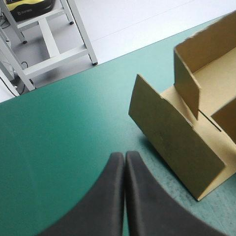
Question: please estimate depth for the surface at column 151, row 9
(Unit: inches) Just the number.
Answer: 93.1

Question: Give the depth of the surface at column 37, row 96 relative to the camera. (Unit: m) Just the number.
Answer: 0.595

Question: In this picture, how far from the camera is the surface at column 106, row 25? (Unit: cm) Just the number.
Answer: 237.1

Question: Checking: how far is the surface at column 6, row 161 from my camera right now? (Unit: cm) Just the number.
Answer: 48.0

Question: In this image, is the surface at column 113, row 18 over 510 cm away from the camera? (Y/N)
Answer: N

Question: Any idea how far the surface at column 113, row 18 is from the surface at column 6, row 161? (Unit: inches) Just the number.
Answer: 88.1

